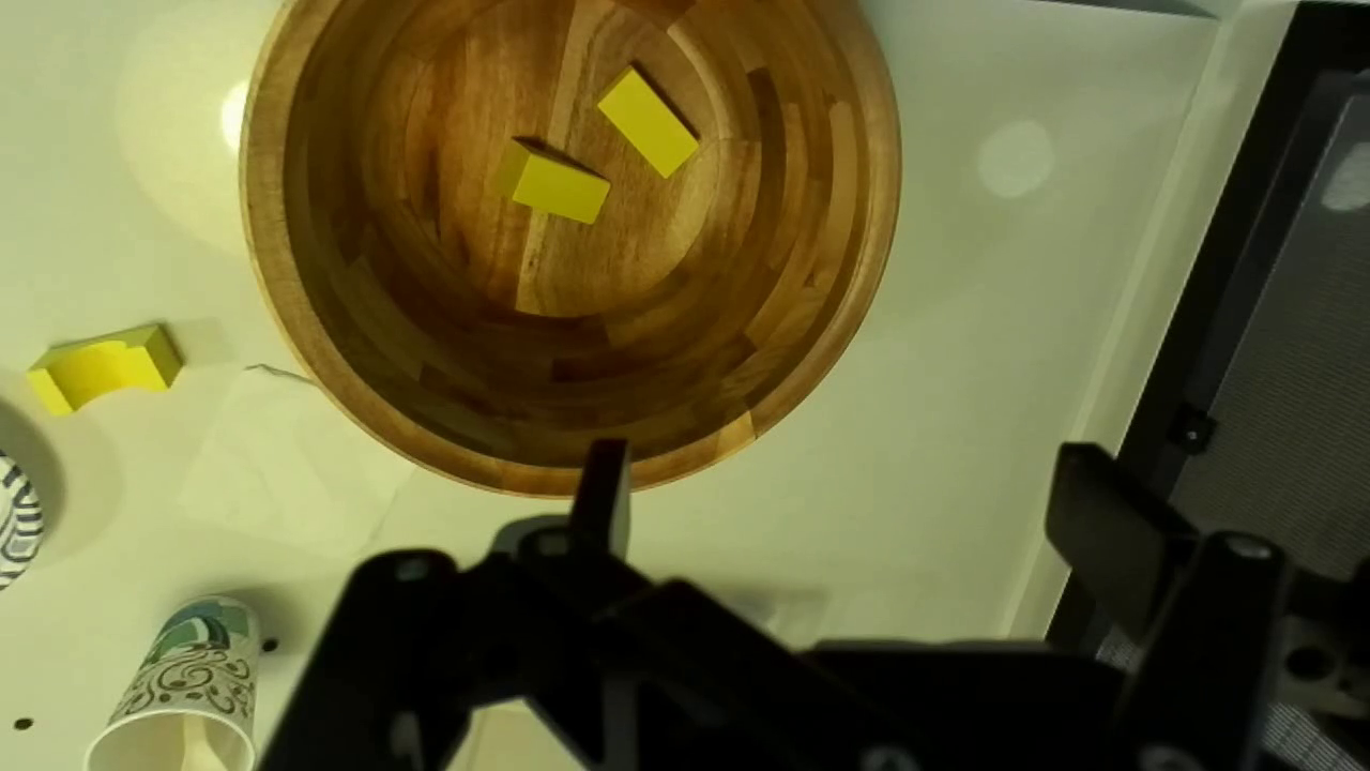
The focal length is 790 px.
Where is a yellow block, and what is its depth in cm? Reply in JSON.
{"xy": [559, 191], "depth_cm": 45.7}
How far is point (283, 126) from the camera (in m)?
0.309
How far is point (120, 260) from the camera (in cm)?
43.3
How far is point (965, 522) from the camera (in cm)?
73.6
